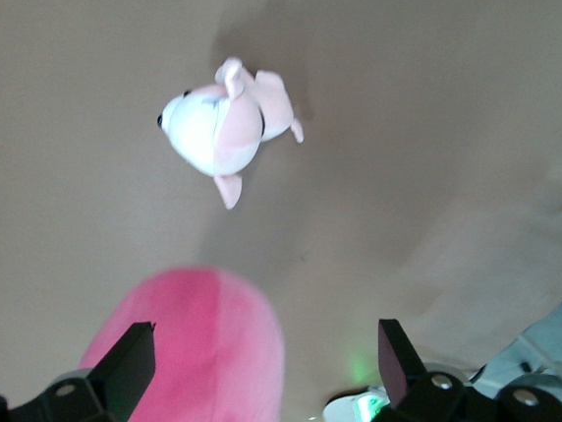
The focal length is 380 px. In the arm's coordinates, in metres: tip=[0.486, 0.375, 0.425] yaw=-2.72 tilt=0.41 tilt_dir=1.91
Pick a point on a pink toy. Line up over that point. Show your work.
Pink toy: at (215, 124)
Spot straight below the gripper: (290, 75)
Offset right in the image ~ -0.075 m
Offset up in the image ~ -0.011 m
Image right, in the arm's axes = (cos(yaw), sin(yaw)) = (cos(-2.72), sin(-2.72)) = (-0.912, -0.409)
Image up, in the arm's axes = (-sin(yaw), cos(yaw)) = (0.409, -0.912)
Move = offset right * image right + offset up * image up = -0.075 * (-0.912, -0.409) + (-0.011) * (0.409, -0.912) = (0.064, 0.041) m
New position = tip + move = (0.486, 0.375) + (0.064, 0.041) = (0.550, 0.416) m
Distance to move = sqrt(0.064**2 + 0.041**2) = 0.076 m
Lined up to begin with (within 0.02 m)? 0.076 >= 0.02, so no
